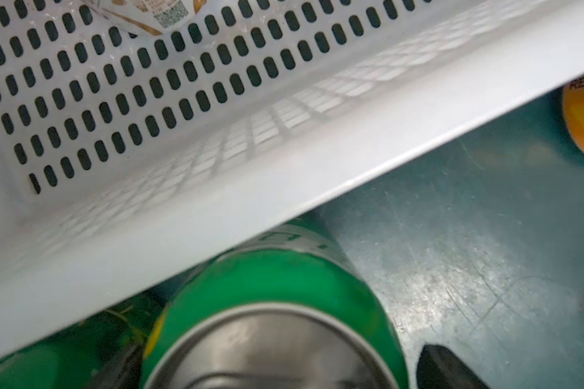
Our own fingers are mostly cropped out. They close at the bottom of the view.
gripper lateral delta to the white basket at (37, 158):
12 cm left
the white basket camera depth:
17 cm
the green-white gold-topped can at (275, 379) observed depth:
7 cm
